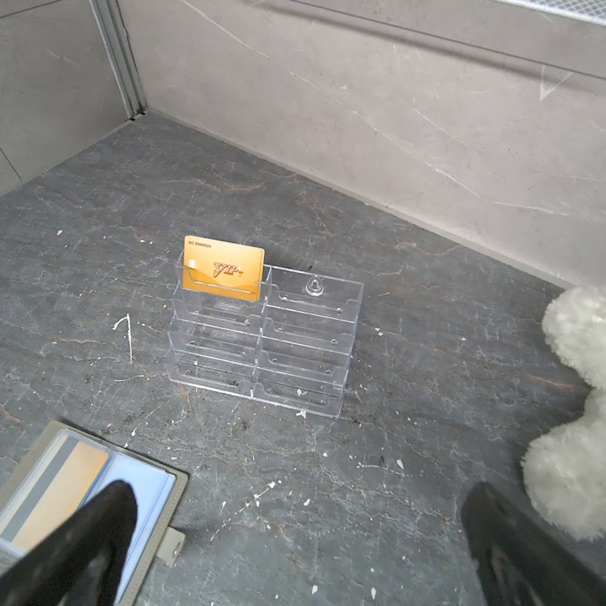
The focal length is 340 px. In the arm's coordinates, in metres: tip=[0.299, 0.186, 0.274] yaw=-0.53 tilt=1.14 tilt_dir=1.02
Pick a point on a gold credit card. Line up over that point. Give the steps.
Gold credit card: at (223, 266)
Going straight down, the gripper lands at: (291, 562)
Error right in the image ≈ -0.084 m
Error up in the image ≈ 0.238 m
Image right, in the arm's axes = (cos(yaw), sin(yaw)) = (cos(-0.53), sin(-0.53)) = (0.863, -0.506)
Image up, in the arm's axes = (-sin(yaw), cos(yaw)) = (0.506, 0.863)
Move = error right × image right + error up × image up = -0.084 × (0.863, -0.506) + 0.238 × (0.506, 0.863) = (0.048, 0.248) m
New position = tip + move = (0.299, 0.186) + (0.048, 0.248) = (0.347, 0.434) m
Length of the move = √(0.048² + 0.248²) = 0.253 m
Lined up already (within 0.02 m)? 0.253 ≥ 0.02, so no
